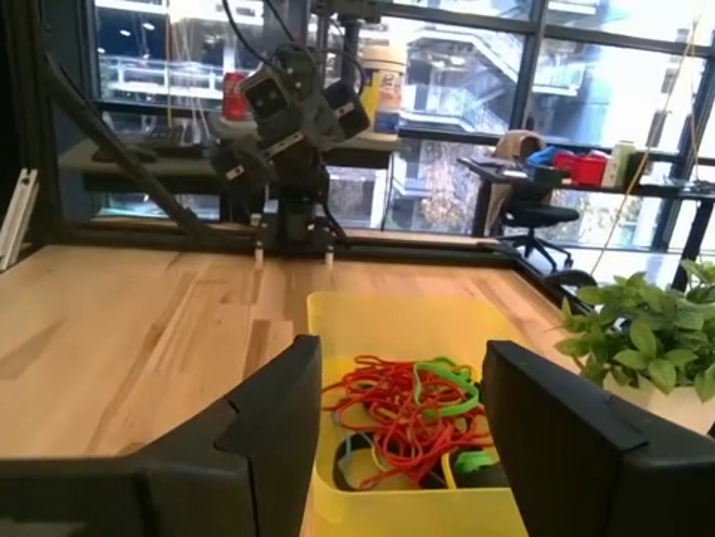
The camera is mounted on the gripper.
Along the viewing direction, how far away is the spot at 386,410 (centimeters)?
37 cm
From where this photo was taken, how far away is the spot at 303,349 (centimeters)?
10 cm
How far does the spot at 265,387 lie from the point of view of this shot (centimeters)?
8 cm
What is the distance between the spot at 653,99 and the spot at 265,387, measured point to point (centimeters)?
466 cm
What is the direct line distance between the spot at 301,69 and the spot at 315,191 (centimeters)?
20 cm
